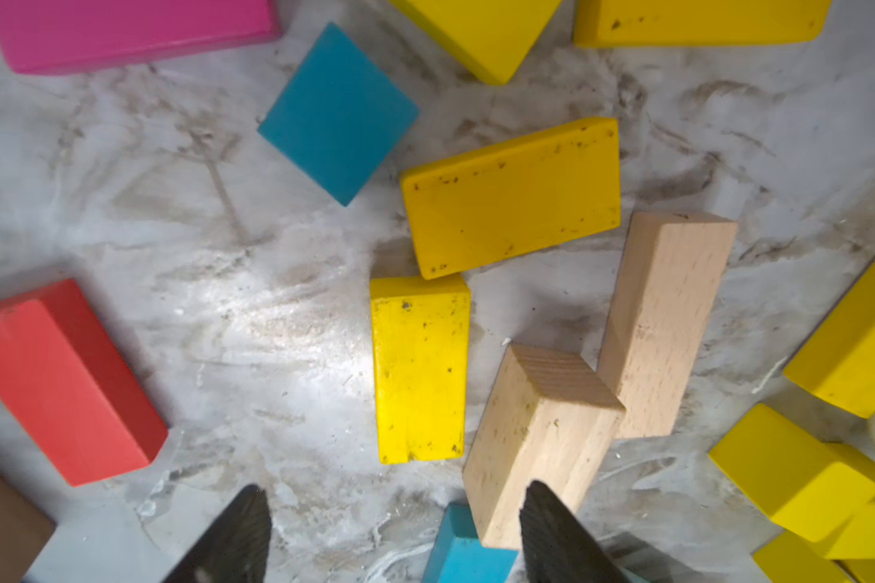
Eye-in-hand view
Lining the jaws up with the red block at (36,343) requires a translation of 101 mm to the left and 21 mm up.
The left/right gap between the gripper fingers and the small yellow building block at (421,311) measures 7 mm to the right.
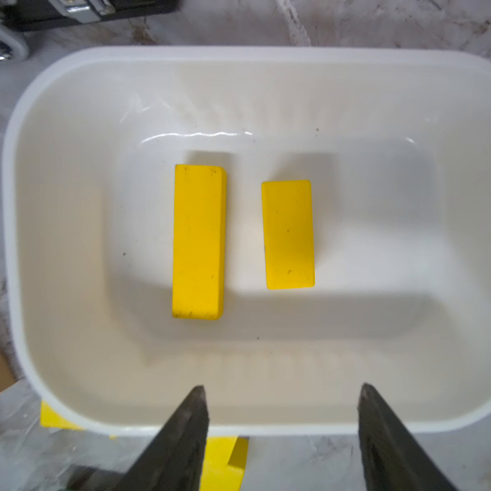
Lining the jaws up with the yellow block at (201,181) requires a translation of 52 mm to the left and 45 mm up.
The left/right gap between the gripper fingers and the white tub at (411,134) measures 79 mm to the right.
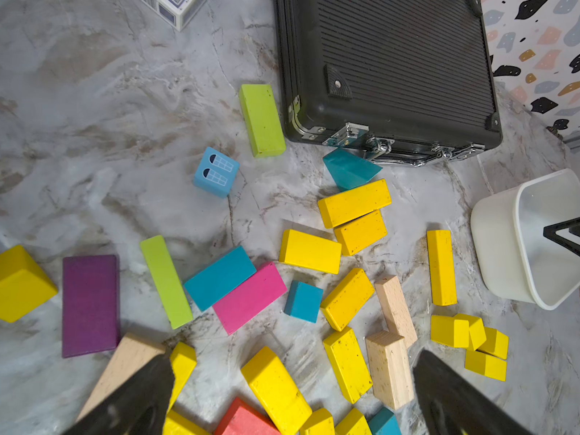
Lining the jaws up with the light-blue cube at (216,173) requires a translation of 63 mm to the left and 34 mm up.
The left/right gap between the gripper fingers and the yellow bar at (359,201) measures 72 mm to the right.
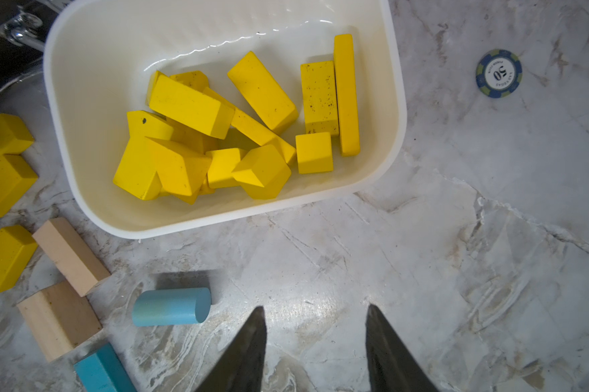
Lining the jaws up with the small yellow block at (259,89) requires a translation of 49 mm to the left and 75 mm up.
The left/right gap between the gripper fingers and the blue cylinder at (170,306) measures 135 mm to the left.
